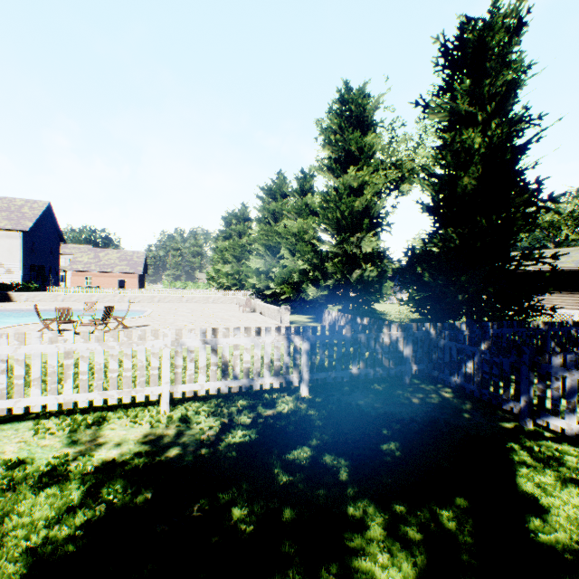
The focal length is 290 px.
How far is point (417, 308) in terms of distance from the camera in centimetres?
1082

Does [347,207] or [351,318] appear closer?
[351,318]

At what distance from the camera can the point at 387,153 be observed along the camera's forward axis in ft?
98.3

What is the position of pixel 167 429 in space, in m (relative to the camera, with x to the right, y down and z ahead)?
(-1.89, 2.17, 4.49)

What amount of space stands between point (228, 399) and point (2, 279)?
37.9 meters

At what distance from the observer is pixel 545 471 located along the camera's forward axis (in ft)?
11.8

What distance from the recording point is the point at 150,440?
417 cm

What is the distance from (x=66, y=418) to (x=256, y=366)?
314 centimetres

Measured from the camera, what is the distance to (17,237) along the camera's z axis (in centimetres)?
3048

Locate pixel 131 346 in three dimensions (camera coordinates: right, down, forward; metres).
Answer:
(-2.65, 0.97, 4.86)

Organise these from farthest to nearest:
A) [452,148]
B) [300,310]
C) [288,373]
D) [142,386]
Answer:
[300,310] → [452,148] → [288,373] → [142,386]

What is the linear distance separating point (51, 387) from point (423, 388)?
23.7ft

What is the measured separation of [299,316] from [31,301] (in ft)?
74.0

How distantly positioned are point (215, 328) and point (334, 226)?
12.4 metres

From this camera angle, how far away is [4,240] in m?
30.1

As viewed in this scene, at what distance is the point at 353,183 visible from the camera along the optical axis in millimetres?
14859

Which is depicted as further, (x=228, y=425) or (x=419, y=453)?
(x=228, y=425)

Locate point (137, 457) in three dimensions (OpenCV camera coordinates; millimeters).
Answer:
(-1968, 2179, 3760)

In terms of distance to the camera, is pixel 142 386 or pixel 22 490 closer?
pixel 22 490

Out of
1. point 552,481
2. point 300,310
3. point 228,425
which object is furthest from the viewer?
point 300,310

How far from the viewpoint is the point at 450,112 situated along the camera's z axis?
10164 mm

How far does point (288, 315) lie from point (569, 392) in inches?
489

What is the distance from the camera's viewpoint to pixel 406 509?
9.60 ft
